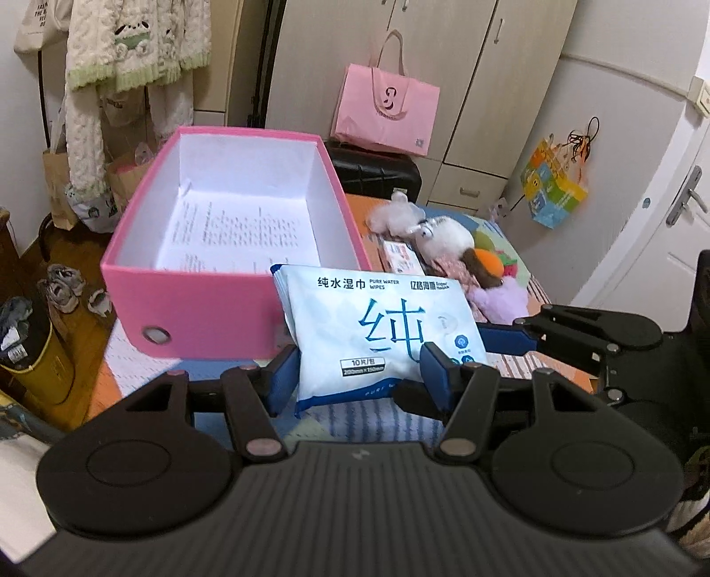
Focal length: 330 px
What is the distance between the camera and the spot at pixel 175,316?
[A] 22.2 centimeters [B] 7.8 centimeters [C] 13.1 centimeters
[A]
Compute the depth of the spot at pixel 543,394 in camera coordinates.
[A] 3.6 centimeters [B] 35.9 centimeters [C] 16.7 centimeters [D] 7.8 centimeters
[D]
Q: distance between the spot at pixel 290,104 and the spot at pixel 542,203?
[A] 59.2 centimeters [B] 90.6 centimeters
[B]
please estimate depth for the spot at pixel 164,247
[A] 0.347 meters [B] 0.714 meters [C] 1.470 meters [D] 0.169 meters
[A]
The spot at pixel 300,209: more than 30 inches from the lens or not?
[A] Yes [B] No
[B]
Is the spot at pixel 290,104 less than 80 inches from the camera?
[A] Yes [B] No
[A]
